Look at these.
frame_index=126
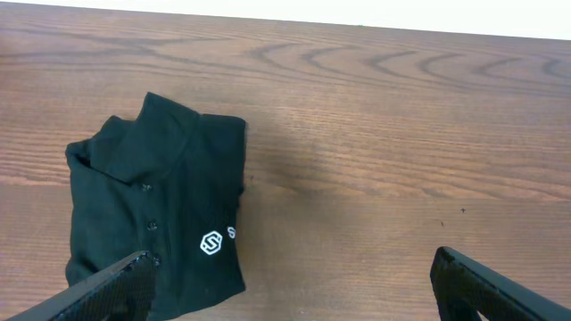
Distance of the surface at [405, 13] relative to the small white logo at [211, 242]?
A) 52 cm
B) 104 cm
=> A
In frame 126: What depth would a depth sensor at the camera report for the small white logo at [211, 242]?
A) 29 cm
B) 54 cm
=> A
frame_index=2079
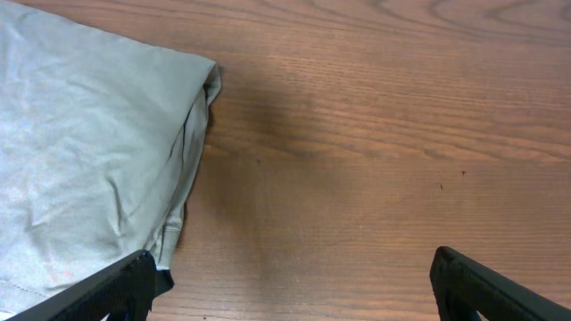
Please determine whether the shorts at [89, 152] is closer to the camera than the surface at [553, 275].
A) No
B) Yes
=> B
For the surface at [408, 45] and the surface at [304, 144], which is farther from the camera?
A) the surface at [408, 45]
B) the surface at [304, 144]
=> A
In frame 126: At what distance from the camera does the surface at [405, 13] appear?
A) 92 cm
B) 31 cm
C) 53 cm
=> C
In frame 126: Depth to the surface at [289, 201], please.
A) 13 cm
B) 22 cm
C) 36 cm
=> C
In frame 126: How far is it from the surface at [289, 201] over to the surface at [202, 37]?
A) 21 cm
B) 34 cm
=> B
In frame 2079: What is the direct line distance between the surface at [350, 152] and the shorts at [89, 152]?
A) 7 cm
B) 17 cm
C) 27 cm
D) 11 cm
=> C
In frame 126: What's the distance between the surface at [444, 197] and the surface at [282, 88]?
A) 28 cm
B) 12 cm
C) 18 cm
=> A
